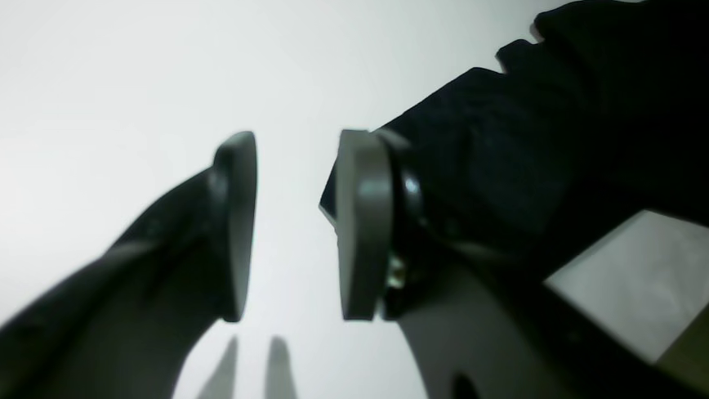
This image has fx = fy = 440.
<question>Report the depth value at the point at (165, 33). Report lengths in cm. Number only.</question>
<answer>36.5</answer>
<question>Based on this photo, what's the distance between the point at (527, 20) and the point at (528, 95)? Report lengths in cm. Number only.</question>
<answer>11.4</answer>
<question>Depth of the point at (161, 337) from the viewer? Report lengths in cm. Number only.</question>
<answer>7.7</answer>
